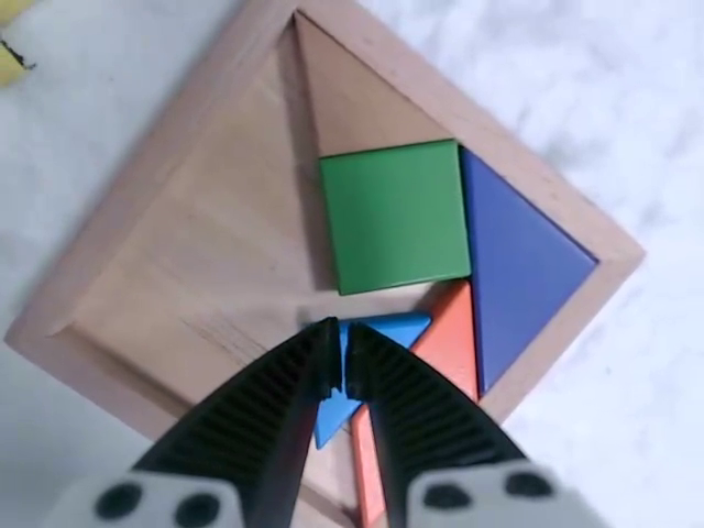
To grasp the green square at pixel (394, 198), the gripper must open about 3.4cm.
